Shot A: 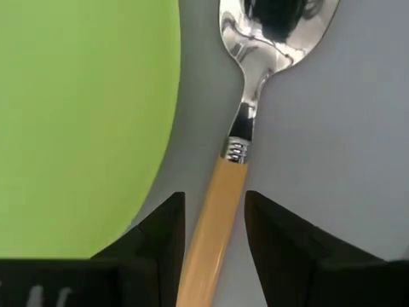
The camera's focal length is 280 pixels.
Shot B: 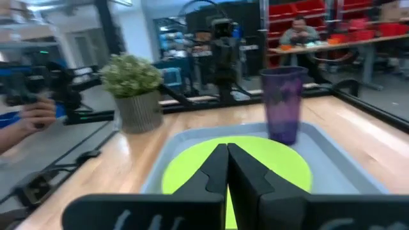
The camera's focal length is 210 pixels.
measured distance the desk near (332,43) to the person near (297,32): 483 millimeters
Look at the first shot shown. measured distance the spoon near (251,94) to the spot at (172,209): 60 millimeters
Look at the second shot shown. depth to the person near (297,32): 2940 millimeters
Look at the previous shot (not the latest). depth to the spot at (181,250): 89 millimeters
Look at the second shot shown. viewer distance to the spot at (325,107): 608 millimeters
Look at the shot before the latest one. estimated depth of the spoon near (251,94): 117 millimeters
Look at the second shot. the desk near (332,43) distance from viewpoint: 2743 millimeters
